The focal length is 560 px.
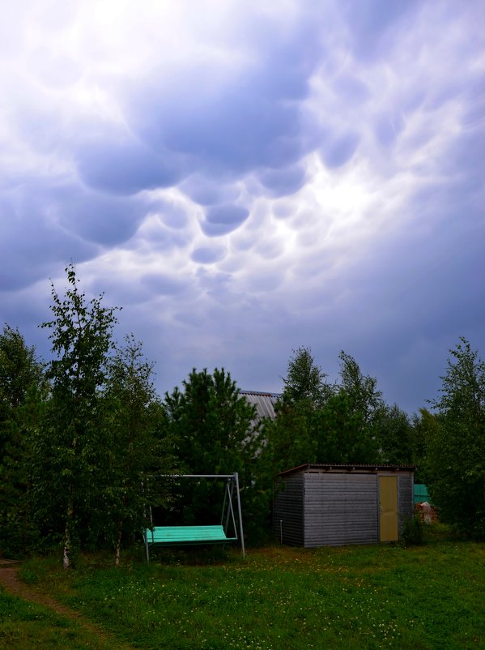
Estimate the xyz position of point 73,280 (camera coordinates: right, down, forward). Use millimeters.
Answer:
(-4575, -1215, 15180)

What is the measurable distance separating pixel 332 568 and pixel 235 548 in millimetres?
5104

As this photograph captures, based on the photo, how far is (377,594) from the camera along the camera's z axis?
12008mm

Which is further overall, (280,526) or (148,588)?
(280,526)

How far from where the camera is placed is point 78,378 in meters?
14.8

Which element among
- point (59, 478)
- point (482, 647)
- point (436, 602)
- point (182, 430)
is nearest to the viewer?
point (482, 647)

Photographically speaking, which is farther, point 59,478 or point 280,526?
point 280,526

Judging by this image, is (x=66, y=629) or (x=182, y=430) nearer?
(x=66, y=629)

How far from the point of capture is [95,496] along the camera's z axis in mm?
14133

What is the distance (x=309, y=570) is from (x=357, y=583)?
7.21ft

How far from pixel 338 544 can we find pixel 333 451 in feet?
13.2

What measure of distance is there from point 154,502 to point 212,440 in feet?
15.0

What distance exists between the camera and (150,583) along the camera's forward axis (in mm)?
12492

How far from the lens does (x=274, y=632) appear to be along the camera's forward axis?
9273mm

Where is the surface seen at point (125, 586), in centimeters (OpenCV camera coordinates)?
(-253, 566, 1216)

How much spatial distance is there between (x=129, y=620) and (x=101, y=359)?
702 cm

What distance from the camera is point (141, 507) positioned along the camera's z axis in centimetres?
1485

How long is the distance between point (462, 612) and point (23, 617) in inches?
321

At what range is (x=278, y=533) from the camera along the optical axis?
21.9 meters

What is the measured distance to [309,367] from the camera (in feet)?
171

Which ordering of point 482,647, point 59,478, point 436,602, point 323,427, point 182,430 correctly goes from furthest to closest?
point 323,427, point 182,430, point 59,478, point 436,602, point 482,647

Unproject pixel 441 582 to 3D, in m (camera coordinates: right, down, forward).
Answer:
(4.74, 6.12, 13.36)

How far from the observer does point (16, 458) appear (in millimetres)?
17750
